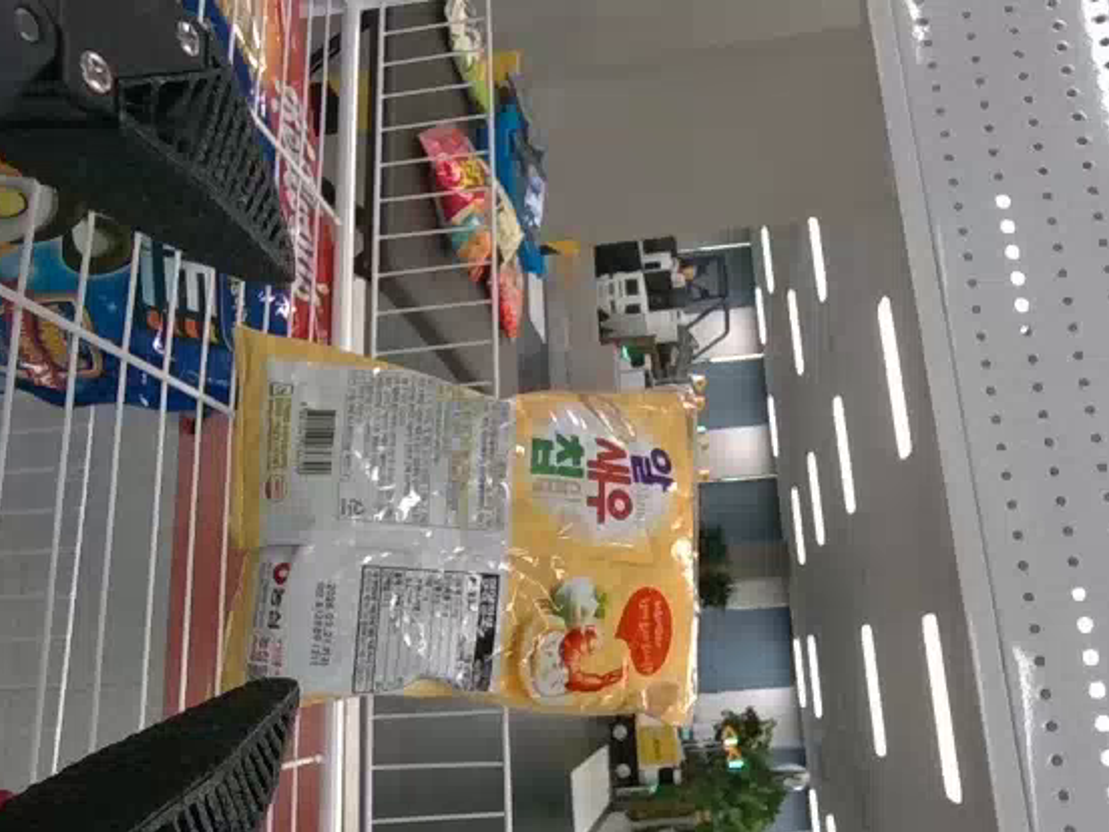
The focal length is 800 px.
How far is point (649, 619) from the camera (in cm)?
40.8
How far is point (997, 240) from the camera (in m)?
0.441
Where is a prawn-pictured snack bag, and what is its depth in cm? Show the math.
Pixel: (447, 537)
Edges: (232, 511), (693, 543)
Size in pixels = sqrt((693 - 232)^2 + (543 - 511)^2) = 462 px
Actual size ≈ 22.7 cm
Distance = focal length * actual size / size in pixels = 800 * 22.7 / 462 = 39.3 cm
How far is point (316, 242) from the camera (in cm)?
48.5
